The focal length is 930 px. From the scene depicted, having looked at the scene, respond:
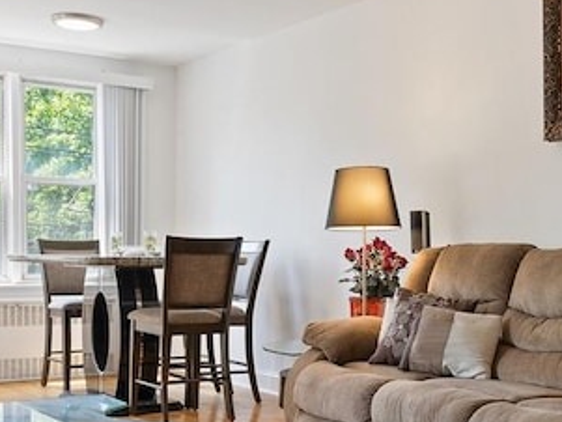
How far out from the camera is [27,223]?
744 cm

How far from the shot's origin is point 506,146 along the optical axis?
15.0ft

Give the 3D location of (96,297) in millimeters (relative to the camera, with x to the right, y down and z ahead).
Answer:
(-1162, 554, 6012)

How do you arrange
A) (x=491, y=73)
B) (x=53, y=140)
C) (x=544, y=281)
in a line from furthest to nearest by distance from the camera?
(x=53, y=140)
(x=491, y=73)
(x=544, y=281)

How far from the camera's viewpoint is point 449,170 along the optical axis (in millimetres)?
4958

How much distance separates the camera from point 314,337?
14.1 feet

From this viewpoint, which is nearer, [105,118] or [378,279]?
[378,279]

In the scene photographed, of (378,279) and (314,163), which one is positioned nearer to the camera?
(378,279)

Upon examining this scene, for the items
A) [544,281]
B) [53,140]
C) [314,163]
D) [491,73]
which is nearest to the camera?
[544,281]

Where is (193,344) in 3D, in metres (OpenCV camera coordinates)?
(-0.52, 0.80, 5.62)

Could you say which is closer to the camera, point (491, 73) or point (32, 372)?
point (491, 73)

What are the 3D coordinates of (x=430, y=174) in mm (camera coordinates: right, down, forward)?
(830, -203, 5100)

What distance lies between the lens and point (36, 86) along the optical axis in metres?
7.54

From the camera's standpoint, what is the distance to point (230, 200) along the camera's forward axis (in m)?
7.16

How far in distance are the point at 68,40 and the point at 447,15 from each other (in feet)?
10.9

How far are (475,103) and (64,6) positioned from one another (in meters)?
2.88

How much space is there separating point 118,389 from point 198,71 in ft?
9.60

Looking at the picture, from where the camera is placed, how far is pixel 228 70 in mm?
7212

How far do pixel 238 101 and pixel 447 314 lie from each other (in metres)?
3.48

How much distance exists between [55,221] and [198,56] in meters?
1.73

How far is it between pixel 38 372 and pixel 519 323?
4439mm

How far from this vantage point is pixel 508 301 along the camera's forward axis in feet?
13.1

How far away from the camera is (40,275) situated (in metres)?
7.45
